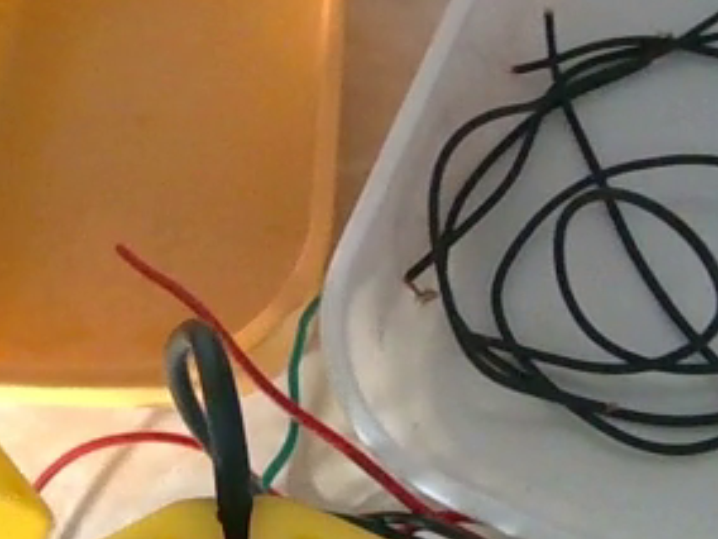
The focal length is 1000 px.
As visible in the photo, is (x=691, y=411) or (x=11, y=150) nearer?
(x=691, y=411)

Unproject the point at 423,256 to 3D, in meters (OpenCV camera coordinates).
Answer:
(0.019, -0.005, 0.321)

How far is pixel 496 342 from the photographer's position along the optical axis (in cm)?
31.1

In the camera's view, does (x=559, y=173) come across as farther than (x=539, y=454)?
Yes

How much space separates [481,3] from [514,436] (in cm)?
13.0

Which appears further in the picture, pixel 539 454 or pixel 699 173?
pixel 699 173

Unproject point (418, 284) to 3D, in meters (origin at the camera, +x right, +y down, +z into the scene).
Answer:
(0.018, 0.004, 0.332)

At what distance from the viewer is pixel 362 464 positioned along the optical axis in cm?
30.4

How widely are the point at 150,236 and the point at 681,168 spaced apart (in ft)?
0.584

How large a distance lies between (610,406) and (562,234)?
0.188ft

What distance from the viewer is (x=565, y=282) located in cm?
32.0

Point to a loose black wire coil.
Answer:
[701, 246]

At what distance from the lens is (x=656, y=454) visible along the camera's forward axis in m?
0.301

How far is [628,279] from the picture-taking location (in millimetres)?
323

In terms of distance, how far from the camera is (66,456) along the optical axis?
1.039ft

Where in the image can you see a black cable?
(223, 385)

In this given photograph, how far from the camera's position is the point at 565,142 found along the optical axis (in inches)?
13.55

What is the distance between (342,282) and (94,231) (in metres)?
0.124

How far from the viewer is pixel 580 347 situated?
1.033 ft
